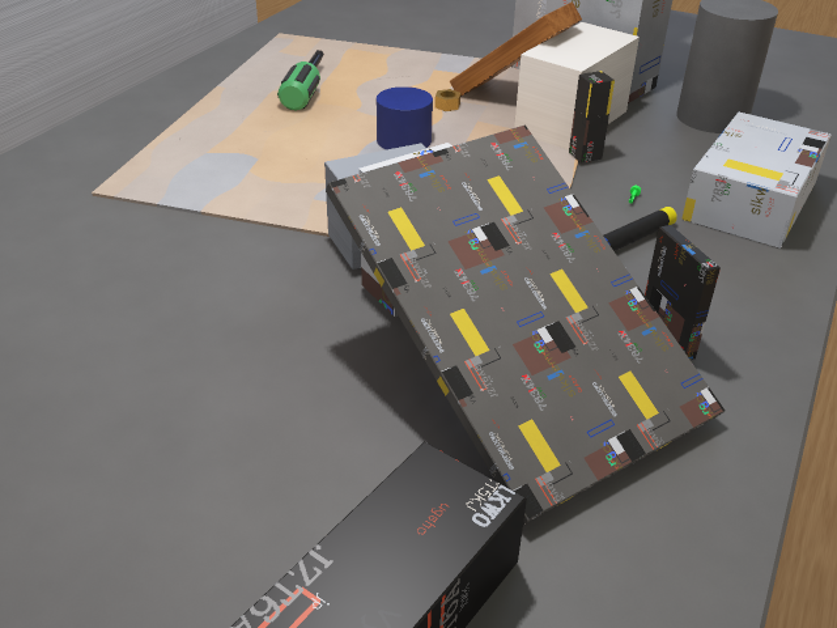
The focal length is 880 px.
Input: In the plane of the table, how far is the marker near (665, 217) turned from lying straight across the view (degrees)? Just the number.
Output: 37
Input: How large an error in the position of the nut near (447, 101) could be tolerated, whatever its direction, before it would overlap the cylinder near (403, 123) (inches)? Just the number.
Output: 1.6
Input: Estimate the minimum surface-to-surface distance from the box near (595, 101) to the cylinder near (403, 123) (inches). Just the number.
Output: 4.1
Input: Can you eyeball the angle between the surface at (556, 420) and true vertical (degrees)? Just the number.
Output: 63
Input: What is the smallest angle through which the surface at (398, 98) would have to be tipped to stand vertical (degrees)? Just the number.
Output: 90
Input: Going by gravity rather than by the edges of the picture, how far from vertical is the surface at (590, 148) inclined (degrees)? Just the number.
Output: 0
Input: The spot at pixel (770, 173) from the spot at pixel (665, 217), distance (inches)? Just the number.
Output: 2.8
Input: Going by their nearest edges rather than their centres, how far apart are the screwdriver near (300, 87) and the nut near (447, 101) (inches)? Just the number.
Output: 3.8
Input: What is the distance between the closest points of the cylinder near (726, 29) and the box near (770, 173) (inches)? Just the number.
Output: 1.8
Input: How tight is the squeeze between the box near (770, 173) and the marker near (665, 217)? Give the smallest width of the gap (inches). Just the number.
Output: 0.4
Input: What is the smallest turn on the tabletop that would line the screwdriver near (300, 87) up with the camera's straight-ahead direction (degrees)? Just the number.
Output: 7
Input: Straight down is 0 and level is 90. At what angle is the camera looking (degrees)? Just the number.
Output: 52
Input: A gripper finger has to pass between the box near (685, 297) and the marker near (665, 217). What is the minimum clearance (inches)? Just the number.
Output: 2.3
